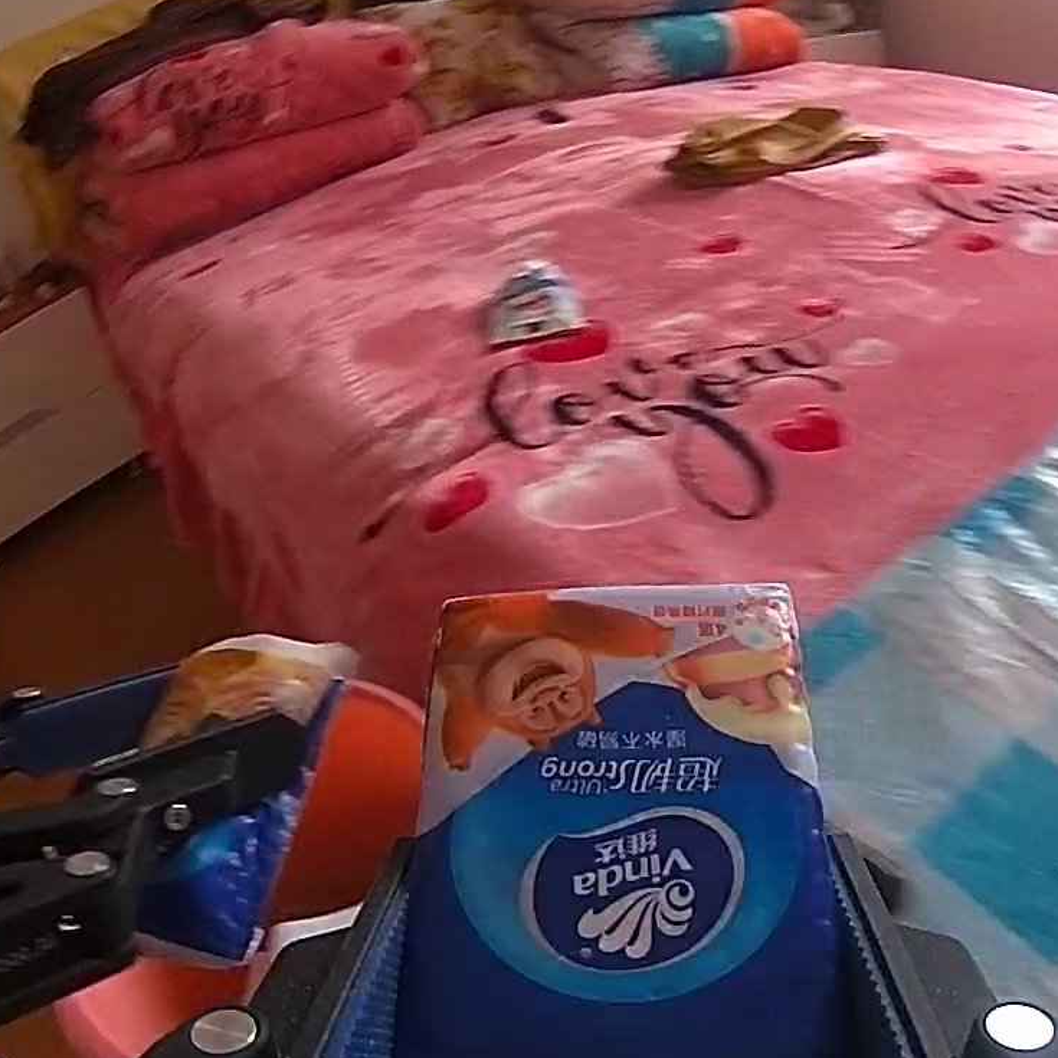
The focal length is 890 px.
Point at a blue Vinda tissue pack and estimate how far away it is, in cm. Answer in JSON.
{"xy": [624, 946], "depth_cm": 9.6}
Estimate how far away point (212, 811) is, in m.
0.16
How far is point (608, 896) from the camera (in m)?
0.10
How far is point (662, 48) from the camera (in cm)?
166.9
